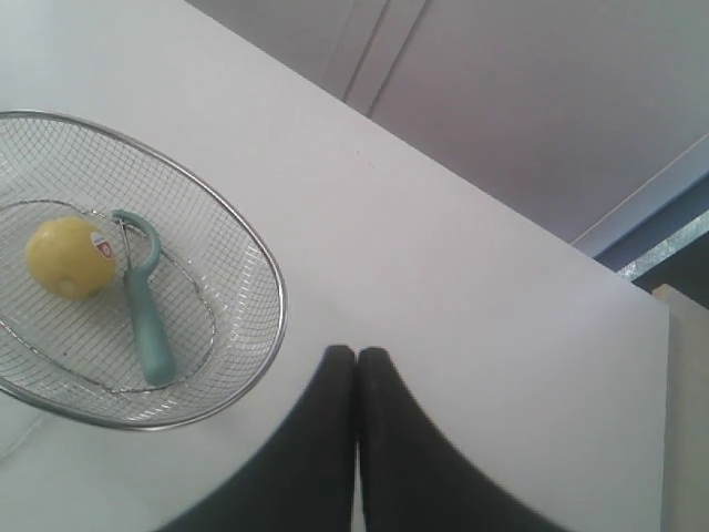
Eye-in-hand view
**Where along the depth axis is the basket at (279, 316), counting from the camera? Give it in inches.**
Roughly 16.9 inches from the viewpoint.

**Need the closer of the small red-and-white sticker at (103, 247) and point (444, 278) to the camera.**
The small red-and-white sticker at (103, 247) is closer.

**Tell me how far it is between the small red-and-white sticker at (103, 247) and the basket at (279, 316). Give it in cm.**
Close to 14.6 centimeters.

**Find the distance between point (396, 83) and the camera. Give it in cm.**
About 114.6 centimeters.

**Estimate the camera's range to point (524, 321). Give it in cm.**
The camera is 60.6 centimeters from point (524, 321).

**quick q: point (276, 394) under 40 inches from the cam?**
yes

